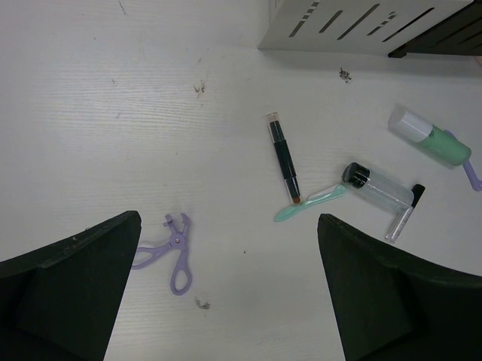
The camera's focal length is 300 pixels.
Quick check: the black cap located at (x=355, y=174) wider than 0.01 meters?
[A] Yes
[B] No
A
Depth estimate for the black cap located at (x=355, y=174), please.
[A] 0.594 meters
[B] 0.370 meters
B
